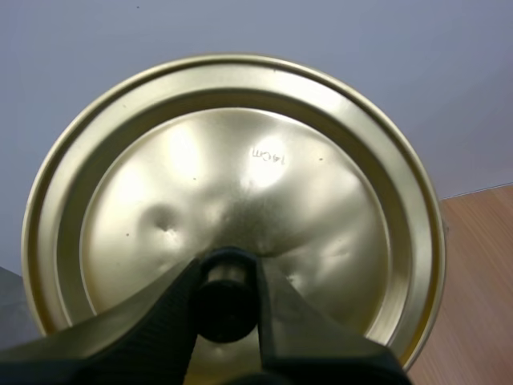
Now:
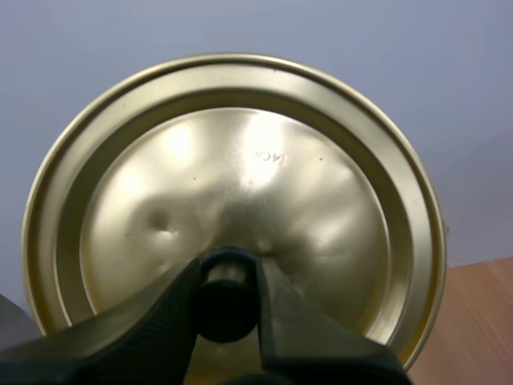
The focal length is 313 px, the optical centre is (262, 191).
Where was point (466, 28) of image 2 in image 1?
out of view
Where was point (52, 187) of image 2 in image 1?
moved
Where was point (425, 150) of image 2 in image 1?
[459, 57]
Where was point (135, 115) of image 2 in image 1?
moved
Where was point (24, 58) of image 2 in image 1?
out of view
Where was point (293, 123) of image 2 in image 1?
moved
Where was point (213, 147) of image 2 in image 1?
moved
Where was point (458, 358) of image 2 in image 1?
[463, 286]
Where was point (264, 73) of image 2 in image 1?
moved
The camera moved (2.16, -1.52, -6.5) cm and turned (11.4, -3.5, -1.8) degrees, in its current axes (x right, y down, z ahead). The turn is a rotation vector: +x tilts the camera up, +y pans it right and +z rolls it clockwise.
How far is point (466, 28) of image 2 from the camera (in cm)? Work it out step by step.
Same point in image 1: out of view, so can't triangulate
Estimated depth ≈ 29.3 cm
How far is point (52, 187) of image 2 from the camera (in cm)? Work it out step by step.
Same point in image 1: it moved, so can't triangulate
Estimated depth ≈ 14.2 cm
